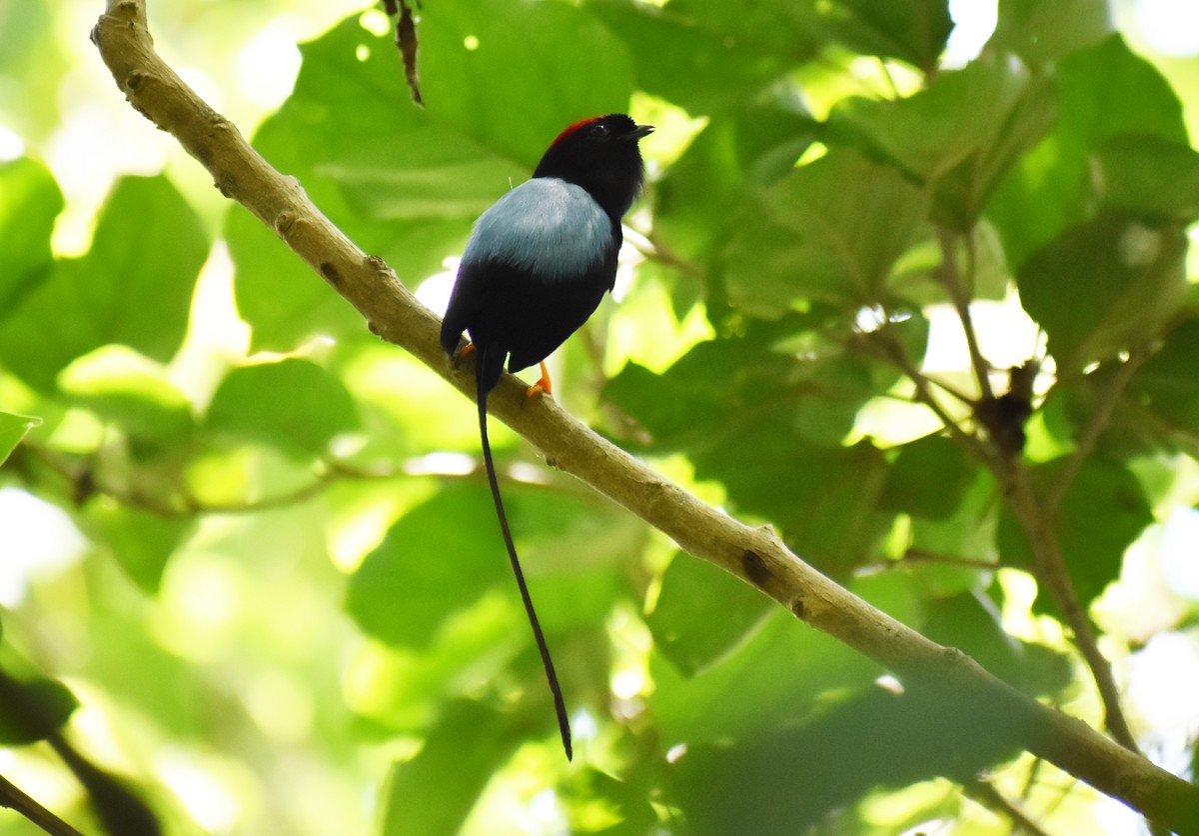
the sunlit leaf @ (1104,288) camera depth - 63.2 cm
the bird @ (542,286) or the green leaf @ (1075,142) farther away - the green leaf
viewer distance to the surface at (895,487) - 66.8 cm
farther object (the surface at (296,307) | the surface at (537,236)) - the surface at (296,307)
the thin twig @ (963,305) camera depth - 65.4 cm
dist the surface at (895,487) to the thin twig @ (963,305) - 7.3 cm
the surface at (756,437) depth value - 67.7 cm
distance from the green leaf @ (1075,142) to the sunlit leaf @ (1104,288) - 9.2 cm
